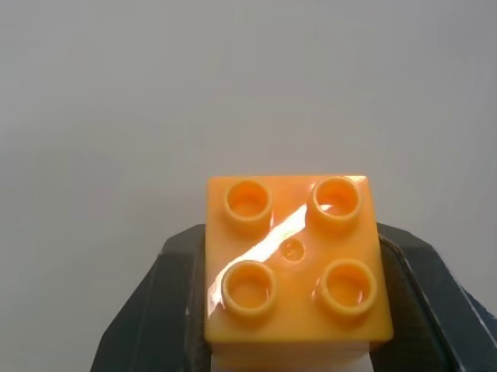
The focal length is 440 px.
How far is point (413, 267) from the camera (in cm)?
7.4
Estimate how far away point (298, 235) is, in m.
0.083
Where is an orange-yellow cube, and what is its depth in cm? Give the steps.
Location: (296, 298)
Edges: (205, 271), (382, 271)
Span in pixels = 382 - 205 = 177 px
Real span: about 3.2 cm
Depth = focal length * real span / span in pixels = 440 * 3.2 / 177 = 8.0 cm
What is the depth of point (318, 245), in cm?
8.2
